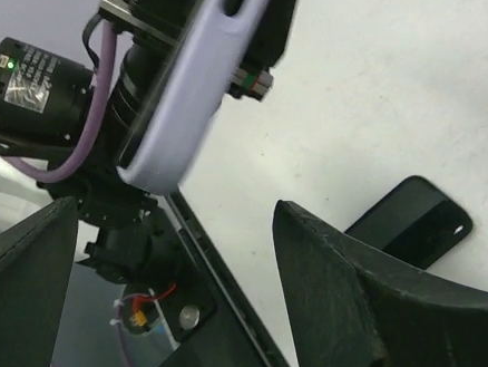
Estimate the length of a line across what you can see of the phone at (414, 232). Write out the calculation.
Physical size ≈ 7.2 cm
Edge pixels: (384, 198), (437, 258)
Size in pixels = sqrt((437 - 384)^2 + (258 - 198)^2) = 80 px
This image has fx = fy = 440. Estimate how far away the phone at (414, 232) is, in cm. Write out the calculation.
Depth = focal length * physical size / size in pixels = 440 * 7.2 / 80 = 39.6 cm
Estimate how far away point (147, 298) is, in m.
0.57
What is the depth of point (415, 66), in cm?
48.5
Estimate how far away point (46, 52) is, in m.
0.24
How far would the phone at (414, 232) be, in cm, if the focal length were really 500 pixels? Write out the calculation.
Depth = focal length * physical size / size in pixels = 500 * 7.2 / 80 = 45.0 cm
